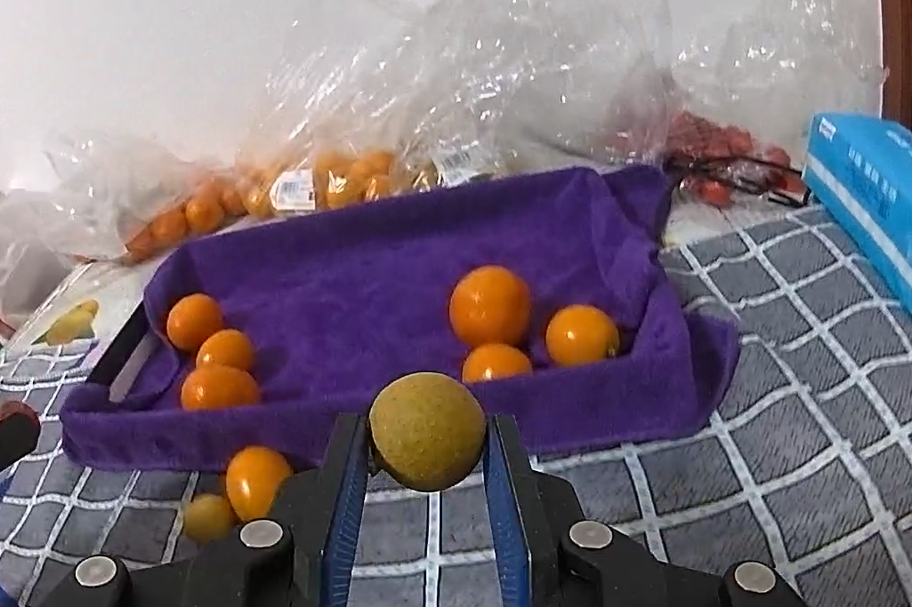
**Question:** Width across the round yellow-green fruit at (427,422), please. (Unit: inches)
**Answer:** Looks like 0.9 in.

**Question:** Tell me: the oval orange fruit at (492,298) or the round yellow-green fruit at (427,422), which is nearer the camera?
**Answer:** The round yellow-green fruit is in front.

